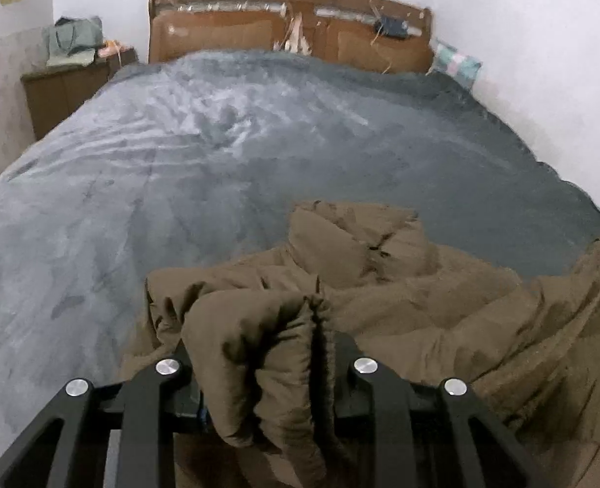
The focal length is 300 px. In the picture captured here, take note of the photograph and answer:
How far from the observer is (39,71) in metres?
1.055

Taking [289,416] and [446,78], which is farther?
[446,78]

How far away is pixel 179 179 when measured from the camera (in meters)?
0.467

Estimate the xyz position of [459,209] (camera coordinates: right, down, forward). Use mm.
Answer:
(306, -63, 517)

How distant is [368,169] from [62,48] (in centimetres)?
205.3

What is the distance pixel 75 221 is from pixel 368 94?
1167mm

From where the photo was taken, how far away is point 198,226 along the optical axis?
1.271ft

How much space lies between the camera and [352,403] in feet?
0.233

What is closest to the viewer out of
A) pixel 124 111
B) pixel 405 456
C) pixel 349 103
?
pixel 405 456

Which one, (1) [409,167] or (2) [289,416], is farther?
(1) [409,167]

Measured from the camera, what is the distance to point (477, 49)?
130.8 cm

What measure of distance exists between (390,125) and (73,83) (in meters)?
1.690

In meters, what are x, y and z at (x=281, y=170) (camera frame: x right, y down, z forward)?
(-0.032, -0.131, 0.526)

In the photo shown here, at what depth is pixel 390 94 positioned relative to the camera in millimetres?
1220

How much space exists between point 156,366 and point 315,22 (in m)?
2.126

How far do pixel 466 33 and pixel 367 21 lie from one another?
68.1 centimetres

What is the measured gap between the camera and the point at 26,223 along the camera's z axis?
0.328 metres

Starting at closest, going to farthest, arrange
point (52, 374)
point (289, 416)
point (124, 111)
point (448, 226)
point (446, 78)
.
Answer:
point (289, 416)
point (52, 374)
point (448, 226)
point (124, 111)
point (446, 78)

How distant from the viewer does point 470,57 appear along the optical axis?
1369 mm

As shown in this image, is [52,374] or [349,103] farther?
[349,103]

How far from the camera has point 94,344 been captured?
9.36 inches

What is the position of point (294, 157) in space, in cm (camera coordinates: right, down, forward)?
(-0.8, -16.6, 56.8)

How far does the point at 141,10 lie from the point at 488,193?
213.7 centimetres
